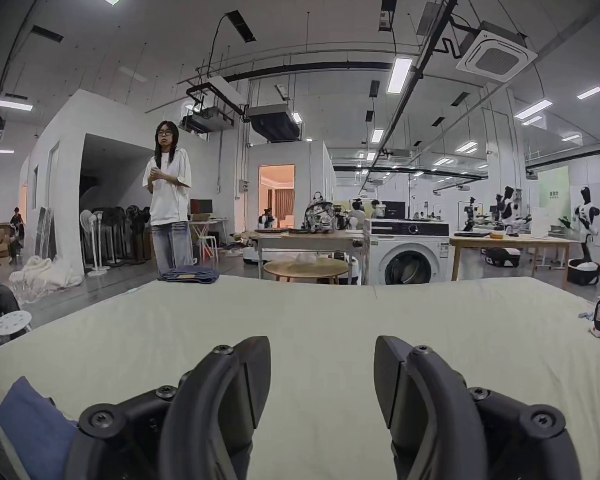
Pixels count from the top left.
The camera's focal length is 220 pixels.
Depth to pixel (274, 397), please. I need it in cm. Estimated at 33.3 cm.
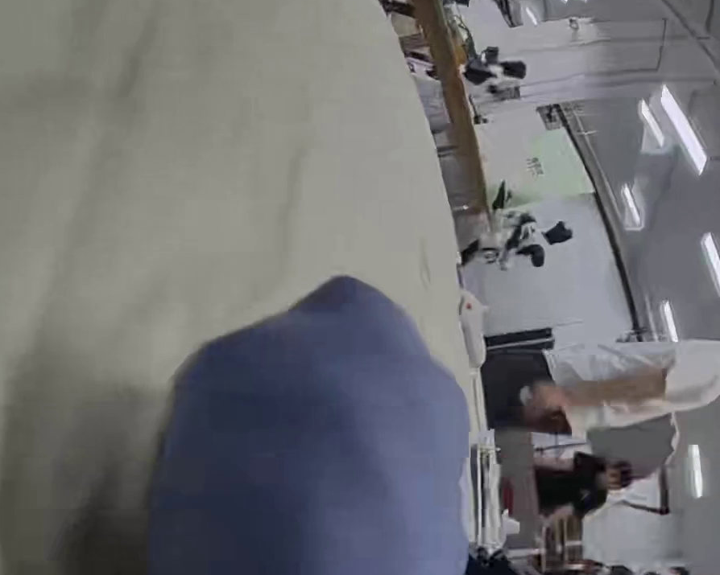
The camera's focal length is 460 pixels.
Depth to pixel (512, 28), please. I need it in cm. Estimated at 621.9 cm.
